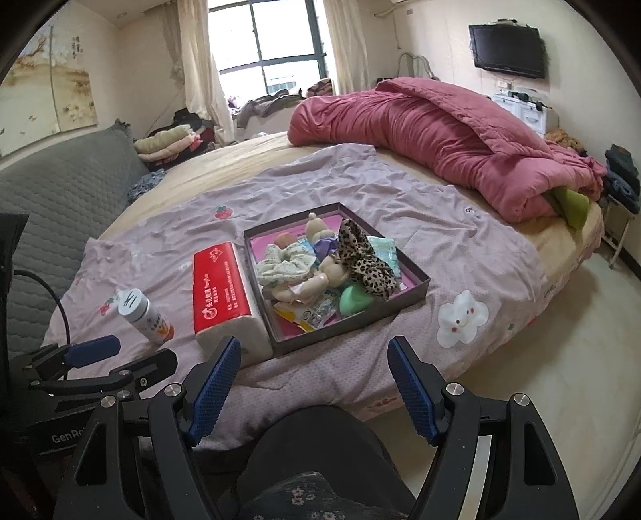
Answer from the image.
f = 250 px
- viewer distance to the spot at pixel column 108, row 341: 15.3 centimetres.
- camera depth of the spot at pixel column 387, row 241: 37.2 centimetres.
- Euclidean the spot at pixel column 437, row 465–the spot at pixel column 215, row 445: 32.3 centimetres.
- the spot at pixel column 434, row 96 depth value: 55.8 centimetres.
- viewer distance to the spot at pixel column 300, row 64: 275.0 centimetres.
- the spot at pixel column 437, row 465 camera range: 4.8 centimetres.
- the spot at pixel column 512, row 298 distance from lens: 31.8 centimetres.
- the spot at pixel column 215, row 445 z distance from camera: 25.5 centimetres.
